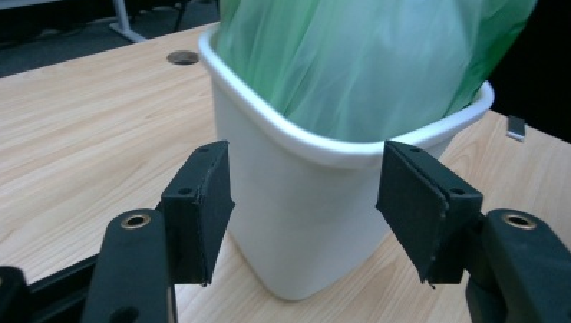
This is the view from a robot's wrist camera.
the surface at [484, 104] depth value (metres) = 0.170
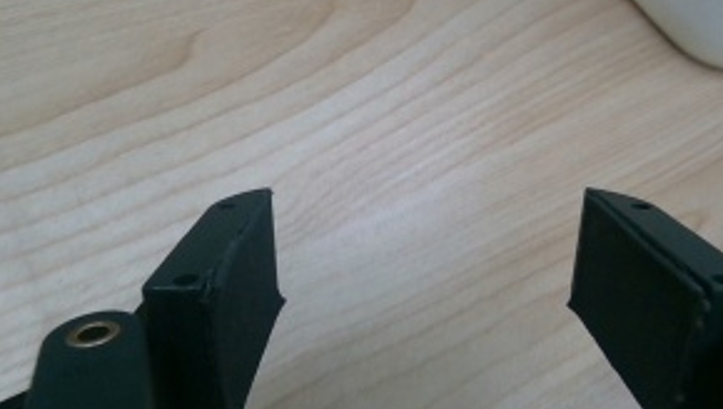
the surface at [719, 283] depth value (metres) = 0.069
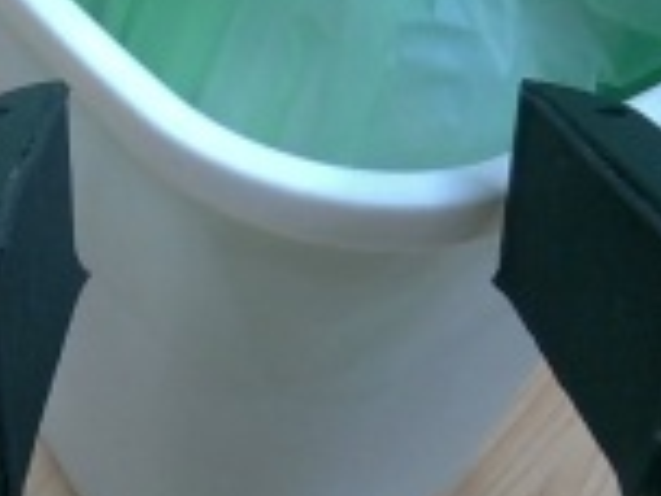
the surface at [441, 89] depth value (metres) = 0.144
